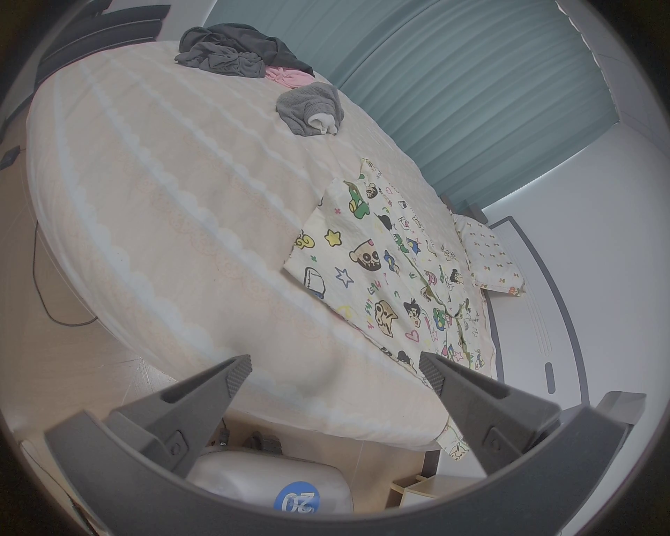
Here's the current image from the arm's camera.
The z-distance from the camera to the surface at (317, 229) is 21 centimeters.
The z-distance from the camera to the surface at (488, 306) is 90 centimeters.
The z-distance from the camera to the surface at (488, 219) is 128 centimeters.
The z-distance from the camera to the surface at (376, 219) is 26 centimeters.
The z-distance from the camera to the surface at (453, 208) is 147 centimeters.
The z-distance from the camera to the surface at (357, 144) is 47 centimeters.
